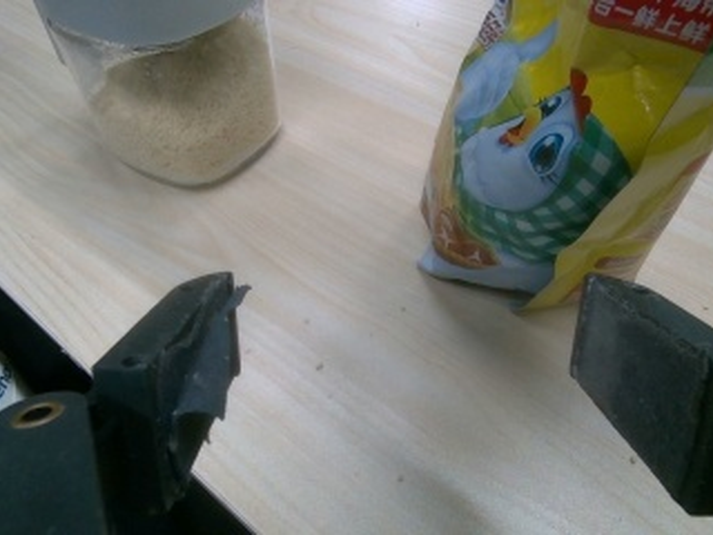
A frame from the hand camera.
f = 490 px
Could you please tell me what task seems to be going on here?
A gripper with its jaws open seems to be getting ready to pick up or move something on the table.

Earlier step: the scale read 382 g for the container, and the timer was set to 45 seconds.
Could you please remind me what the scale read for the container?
The scale read 382 g for the container.

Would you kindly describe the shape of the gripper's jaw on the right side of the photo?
It is a chunky, angular block with flat faces.

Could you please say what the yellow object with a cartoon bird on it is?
It is a packaged product in a flexible bag.

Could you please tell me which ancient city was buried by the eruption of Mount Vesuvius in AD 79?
Pompeii was buried by the eruption of Mount Vesuvius in AD 79.

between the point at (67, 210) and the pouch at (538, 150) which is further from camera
the point at (67, 210)

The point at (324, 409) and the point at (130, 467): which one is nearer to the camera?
the point at (130, 467)

